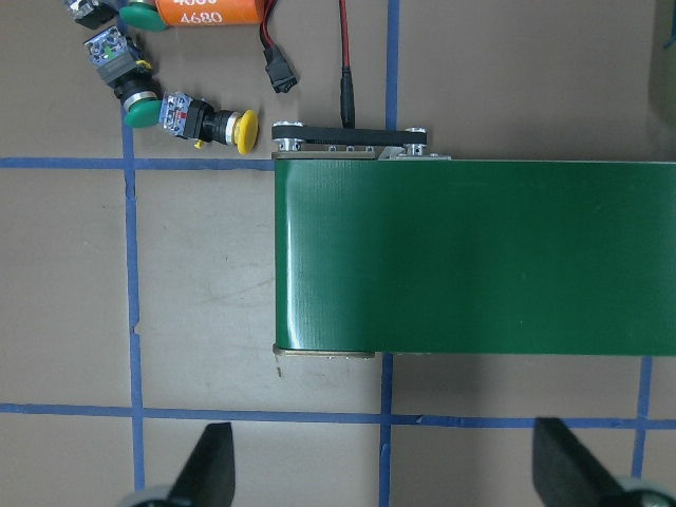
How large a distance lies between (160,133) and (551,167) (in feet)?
1.097

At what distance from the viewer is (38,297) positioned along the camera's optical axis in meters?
0.464

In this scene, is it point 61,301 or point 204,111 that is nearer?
point 204,111

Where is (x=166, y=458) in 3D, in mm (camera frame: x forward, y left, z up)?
(479, 171, -199)

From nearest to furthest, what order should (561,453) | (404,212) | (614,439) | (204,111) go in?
(561,453), (404,212), (204,111), (614,439)

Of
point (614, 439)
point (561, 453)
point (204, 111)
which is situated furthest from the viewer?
point (614, 439)

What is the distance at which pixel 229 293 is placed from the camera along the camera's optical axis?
18.03 inches

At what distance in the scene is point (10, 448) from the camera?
1.586ft

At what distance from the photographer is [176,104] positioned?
1.352 ft

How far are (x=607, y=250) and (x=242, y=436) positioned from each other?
36.3 centimetres

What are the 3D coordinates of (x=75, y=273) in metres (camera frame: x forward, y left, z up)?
(0.460, 0.250, -0.016)

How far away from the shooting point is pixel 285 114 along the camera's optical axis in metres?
0.438

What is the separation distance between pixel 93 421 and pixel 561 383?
1.476ft

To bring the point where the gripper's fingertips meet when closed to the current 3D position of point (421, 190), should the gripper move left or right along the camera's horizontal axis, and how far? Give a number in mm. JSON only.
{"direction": "right", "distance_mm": 49}

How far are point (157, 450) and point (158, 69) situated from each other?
360 mm

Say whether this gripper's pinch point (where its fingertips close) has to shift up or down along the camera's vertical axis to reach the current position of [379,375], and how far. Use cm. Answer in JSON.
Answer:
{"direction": "down", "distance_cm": 5.6}

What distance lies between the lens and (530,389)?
1.506ft

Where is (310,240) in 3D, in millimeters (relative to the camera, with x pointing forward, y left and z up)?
(378, 24, 12)

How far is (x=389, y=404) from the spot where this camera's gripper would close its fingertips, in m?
0.318

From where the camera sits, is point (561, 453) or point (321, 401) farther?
point (321, 401)

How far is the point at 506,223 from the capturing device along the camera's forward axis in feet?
1.227

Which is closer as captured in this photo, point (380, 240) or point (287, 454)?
point (380, 240)

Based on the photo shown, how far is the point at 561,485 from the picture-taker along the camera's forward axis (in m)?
0.125

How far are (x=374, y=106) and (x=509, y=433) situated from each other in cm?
33.0

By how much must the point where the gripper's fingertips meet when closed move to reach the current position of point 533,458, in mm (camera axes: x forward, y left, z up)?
(-15, -45, -3)

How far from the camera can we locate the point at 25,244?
45.9 centimetres

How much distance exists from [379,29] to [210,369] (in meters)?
0.346
